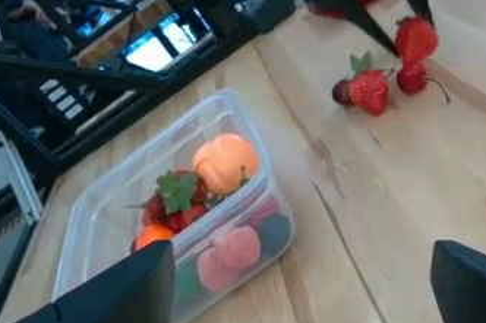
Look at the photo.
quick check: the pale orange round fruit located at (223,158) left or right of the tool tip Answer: The pale orange round fruit located at (223,158)? left.
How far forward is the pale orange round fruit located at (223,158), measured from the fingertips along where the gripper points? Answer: 25.8 cm or so.
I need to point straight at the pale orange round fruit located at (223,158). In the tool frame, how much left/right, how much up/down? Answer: You'd move 5.0 cm left and 5.9 cm down.
